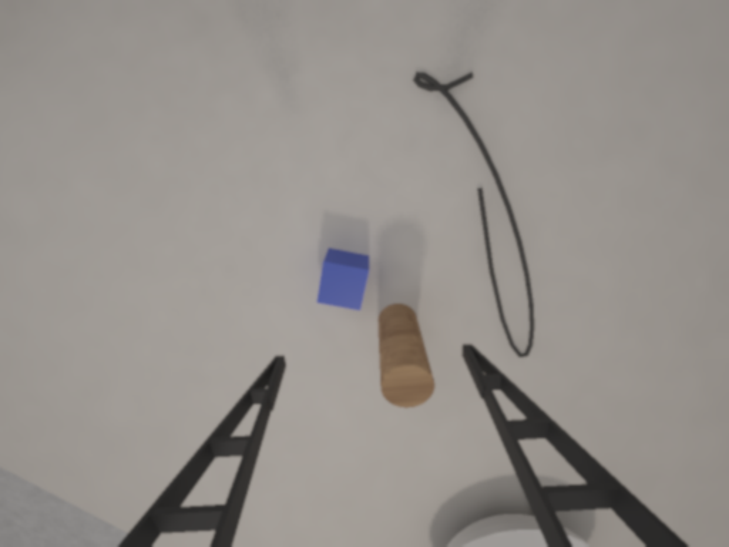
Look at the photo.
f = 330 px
So is the block near column 343, row 279 further from the camera than 300 millimeters, would you say?
=> No
100 millimeters: is the cylinder near column 403, row 358 farther than that from the camera?
=> Yes
Given the point at column 578, row 64 and the point at column 628, row 218, return the one closer to the camera.
=> Pretty sure it's the point at column 578, row 64.
Estimate the distance from the camera to the point at column 346, row 338. Measure in millimeters. No need to be exact.
=> 290 millimeters, roughly.
